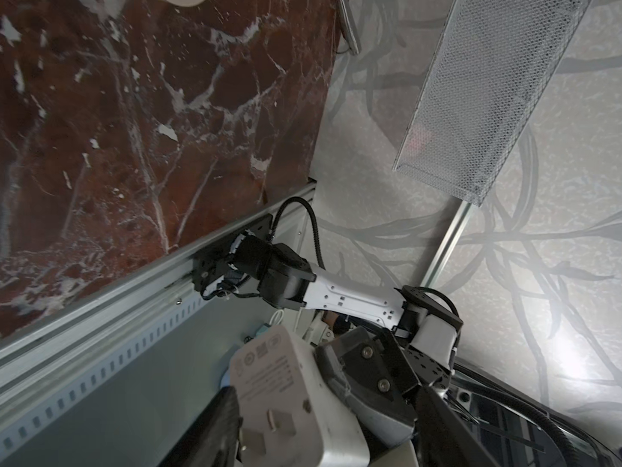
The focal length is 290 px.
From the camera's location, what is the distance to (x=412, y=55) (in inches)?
22.94

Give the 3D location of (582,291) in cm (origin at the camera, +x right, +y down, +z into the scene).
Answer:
(58.5, 11.7, 57.6)

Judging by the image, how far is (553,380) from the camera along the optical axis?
671 millimetres

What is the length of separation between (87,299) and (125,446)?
312 mm

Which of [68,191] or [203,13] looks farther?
[203,13]

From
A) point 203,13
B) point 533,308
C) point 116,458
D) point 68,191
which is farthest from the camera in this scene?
point 533,308

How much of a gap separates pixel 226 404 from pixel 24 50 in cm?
25.8

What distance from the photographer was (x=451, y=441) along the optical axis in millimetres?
67

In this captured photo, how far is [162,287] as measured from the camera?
0.41 meters

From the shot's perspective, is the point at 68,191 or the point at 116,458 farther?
the point at 116,458

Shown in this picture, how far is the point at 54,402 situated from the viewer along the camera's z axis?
1.087 ft

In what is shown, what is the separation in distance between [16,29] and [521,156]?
2.316 feet

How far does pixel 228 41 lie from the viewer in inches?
13.58

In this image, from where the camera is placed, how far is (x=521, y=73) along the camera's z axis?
0.49m

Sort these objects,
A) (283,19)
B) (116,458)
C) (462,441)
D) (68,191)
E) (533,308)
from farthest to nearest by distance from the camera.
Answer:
1. (533,308)
2. (116,458)
3. (283,19)
4. (68,191)
5. (462,441)

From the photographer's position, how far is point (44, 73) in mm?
219

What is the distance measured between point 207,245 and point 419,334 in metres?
0.35

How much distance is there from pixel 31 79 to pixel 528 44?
0.66 m

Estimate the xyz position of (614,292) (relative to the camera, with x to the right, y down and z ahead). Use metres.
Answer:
(0.628, 0.113, 0.549)

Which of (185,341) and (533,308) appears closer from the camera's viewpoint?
(185,341)

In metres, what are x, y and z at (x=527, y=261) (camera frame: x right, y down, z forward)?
(0.484, 0.059, 0.608)

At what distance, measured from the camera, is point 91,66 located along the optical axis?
241mm

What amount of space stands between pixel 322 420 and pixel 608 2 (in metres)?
0.71
